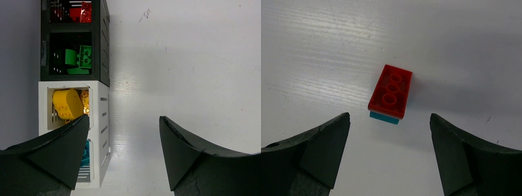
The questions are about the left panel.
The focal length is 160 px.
Give the along-axis distance from the fingertip plane to the white bin at pixel x=100, y=134.
0.050 meters
lateral offset of the white bin at pixel x=100, y=134 from the gripper fingers?
0.048 meters to the left
